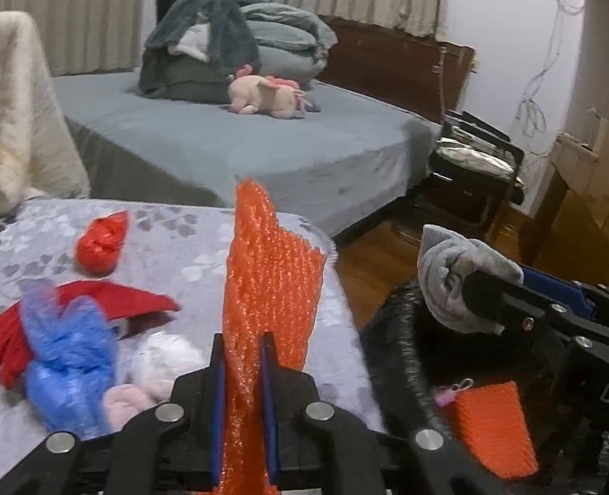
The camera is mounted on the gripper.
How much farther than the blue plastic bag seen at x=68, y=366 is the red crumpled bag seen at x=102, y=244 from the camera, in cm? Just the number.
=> 13.2
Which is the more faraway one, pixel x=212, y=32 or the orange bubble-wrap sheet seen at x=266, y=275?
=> pixel x=212, y=32
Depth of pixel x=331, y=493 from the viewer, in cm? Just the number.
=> 5.4
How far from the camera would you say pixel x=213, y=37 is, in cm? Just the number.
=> 123.8
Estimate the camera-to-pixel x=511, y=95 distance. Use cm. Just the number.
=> 193.6
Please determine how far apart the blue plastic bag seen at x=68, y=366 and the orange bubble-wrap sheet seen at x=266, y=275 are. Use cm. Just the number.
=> 17.2
